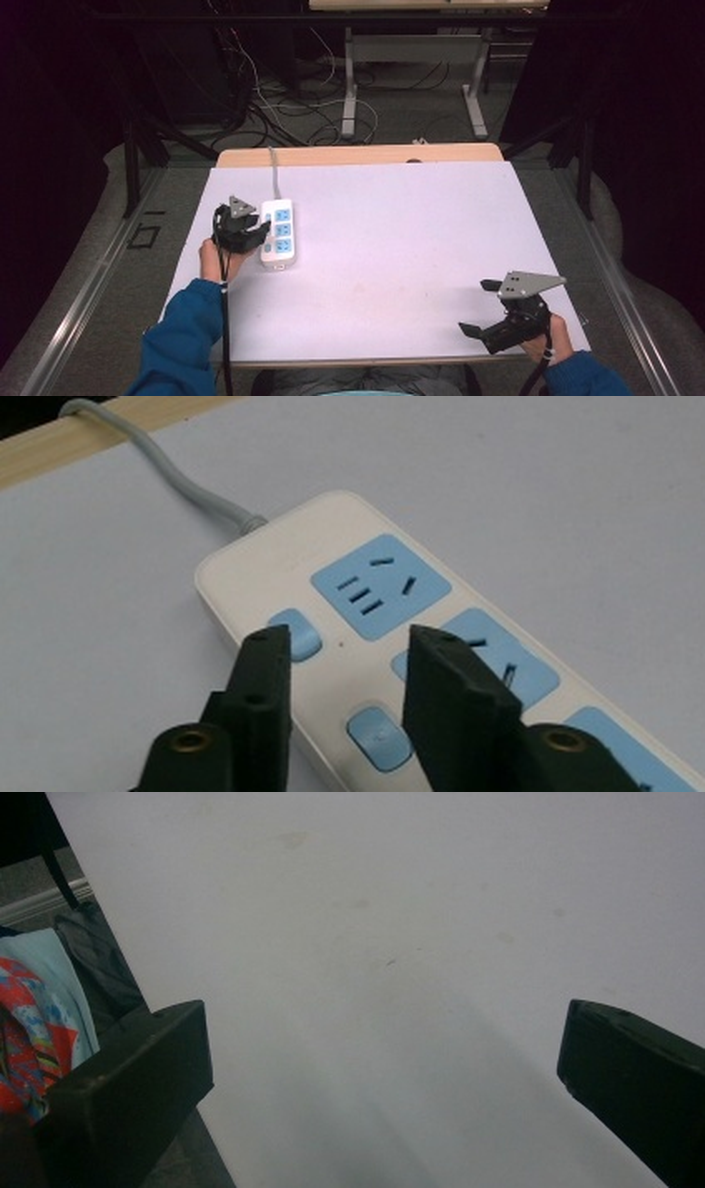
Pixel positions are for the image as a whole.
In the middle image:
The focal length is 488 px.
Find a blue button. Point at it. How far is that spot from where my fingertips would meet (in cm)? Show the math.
Where the fingertips would meet: pixel (359, 671), depth ≈ 11.2 cm
Blue button: pixel (379, 735), depth ≈ 12.7 cm
Ahead = object depth − fingertip depth = 12.7 − 11.2 = 1.5 cm
Right of the fingertips ≈ 0.7 cm
Down from the fingertips ≈ 1.7 cm
Distance = √(ahead² + right² + down²) = √(1.5² + 0.7² + 1.7²) = 2.4 cm
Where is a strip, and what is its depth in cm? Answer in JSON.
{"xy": [379, 596], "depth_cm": 15.2}
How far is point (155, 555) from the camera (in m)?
0.21
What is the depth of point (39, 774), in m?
0.17
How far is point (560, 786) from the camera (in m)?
0.06
